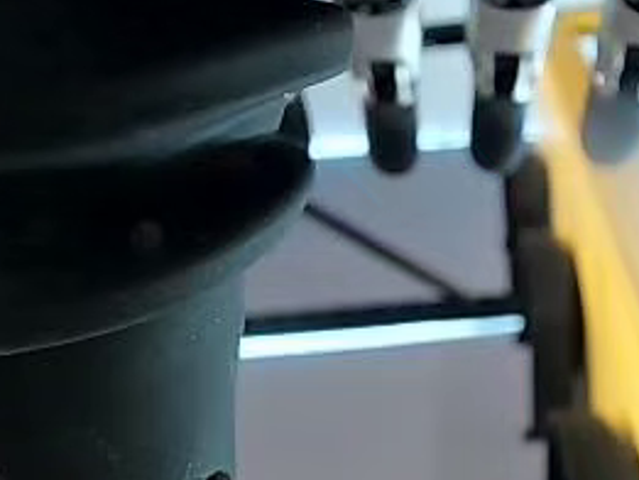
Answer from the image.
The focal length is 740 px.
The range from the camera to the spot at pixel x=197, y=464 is 85 mm.
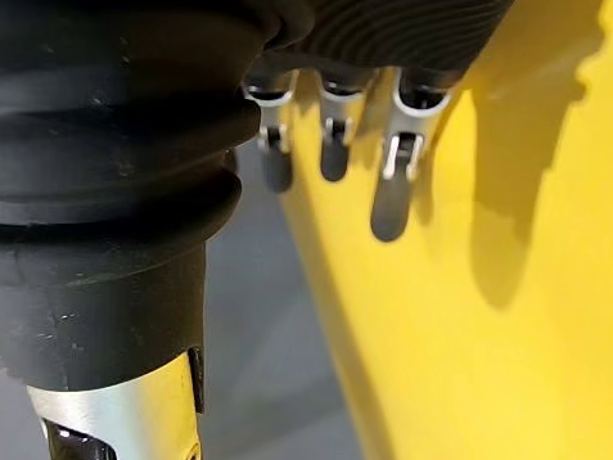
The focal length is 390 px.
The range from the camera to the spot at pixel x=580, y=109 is 137 mm.
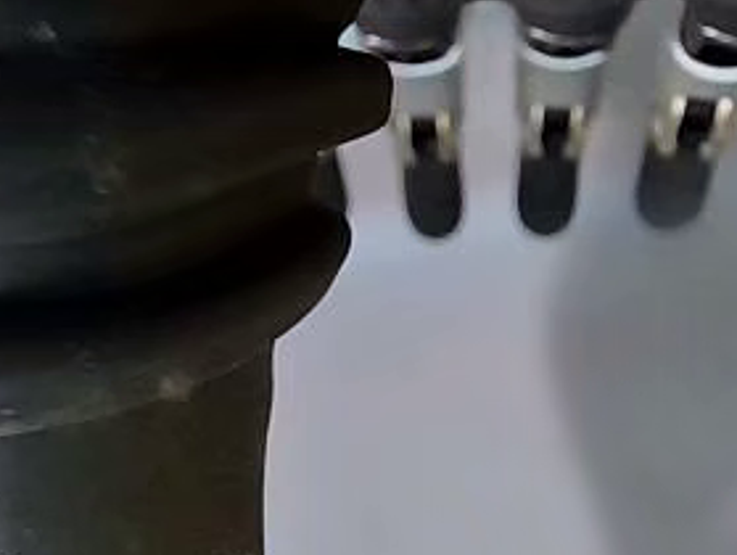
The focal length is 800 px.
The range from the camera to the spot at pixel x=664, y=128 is 179 mm.
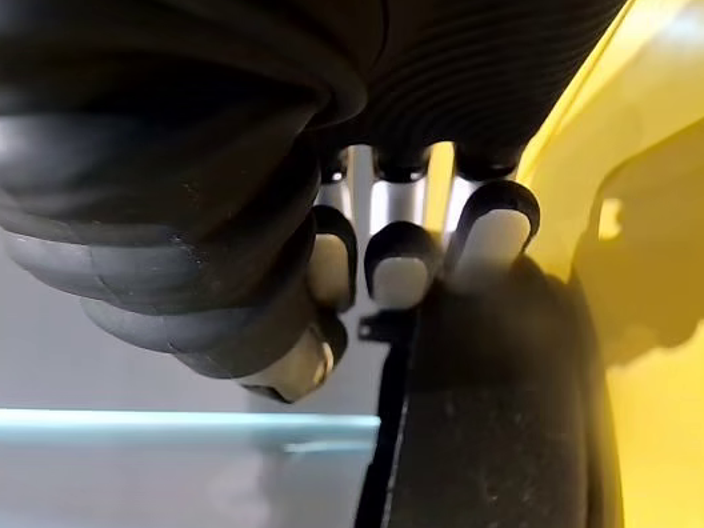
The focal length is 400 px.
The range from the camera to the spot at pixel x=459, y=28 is 66 mm.
